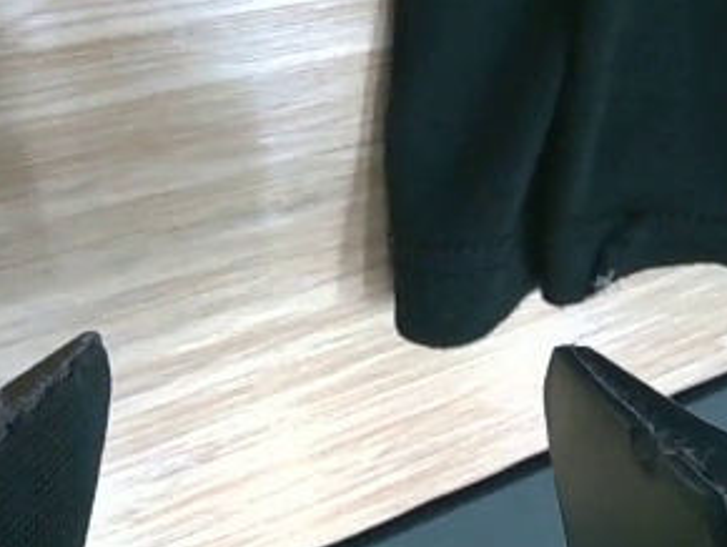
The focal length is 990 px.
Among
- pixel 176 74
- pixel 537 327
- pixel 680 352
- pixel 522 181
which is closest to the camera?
pixel 176 74

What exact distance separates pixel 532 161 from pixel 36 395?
0.115 meters

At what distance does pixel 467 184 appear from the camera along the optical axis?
19.3 cm

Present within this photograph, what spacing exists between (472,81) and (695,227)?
0.080 meters

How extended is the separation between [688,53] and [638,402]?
12.2 cm

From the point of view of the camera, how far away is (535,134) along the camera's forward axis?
0.640 ft

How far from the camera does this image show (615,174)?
0.215 m

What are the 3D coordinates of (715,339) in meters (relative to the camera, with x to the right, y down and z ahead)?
(0.098, 0.018, 0.275)

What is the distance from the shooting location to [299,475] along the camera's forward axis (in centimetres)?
21.5

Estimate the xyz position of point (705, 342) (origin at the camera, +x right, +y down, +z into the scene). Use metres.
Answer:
(0.095, 0.019, 0.273)

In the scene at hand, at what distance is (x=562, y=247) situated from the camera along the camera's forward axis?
0.692ft

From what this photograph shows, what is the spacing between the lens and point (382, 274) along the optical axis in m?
0.201

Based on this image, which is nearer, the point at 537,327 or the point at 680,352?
the point at 537,327

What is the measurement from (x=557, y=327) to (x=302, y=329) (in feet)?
0.235

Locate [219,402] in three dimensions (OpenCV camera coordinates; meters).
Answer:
(-0.028, 0.025, 0.194)

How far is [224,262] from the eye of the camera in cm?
17.9

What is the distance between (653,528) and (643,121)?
0.130 m

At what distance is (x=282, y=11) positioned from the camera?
162 millimetres

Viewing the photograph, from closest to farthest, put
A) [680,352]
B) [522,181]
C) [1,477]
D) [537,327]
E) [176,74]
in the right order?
[1,477] → [176,74] → [522,181] → [537,327] → [680,352]

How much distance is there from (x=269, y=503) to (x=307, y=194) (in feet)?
0.237

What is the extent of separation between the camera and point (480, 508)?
0.251 metres

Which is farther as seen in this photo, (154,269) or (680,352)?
(680,352)
